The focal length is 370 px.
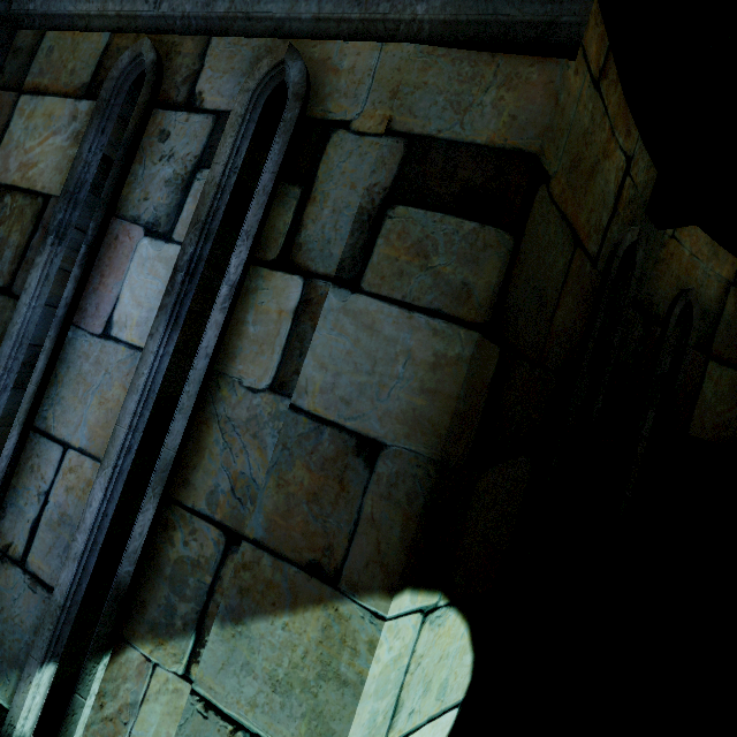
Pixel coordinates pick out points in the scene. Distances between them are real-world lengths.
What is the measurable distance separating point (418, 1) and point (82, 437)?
103 inches

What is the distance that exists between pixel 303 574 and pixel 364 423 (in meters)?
0.66

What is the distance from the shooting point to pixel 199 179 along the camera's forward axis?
6.28 ft

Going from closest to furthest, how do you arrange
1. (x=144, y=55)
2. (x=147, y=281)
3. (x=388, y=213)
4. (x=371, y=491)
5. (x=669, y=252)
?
(x=371, y=491) < (x=388, y=213) < (x=147, y=281) < (x=144, y=55) < (x=669, y=252)

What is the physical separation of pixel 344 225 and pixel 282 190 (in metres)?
0.39

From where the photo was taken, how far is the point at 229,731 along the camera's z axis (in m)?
1.48

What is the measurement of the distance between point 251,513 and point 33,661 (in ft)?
4.26

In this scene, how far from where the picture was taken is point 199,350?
171cm

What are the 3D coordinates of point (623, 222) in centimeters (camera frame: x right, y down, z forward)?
(153, -87, 221)

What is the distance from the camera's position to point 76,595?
5.74 ft

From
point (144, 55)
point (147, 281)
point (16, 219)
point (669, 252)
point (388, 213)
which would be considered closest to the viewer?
point (388, 213)

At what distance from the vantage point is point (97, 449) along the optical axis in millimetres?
1844

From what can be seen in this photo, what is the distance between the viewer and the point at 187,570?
5.31ft

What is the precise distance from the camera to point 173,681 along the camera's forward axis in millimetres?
1563

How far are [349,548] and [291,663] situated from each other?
0.51m

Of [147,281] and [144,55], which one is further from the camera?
[144,55]

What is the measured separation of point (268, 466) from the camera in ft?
5.20

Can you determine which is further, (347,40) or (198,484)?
(347,40)

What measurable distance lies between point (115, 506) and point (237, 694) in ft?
3.26

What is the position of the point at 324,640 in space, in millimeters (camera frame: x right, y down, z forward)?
(-173, 1064, 1439)

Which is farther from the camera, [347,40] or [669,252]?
[669,252]

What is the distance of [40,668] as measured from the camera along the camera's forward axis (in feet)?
5.61

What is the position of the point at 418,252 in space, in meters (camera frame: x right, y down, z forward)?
(0.21, -0.49, 1.55)
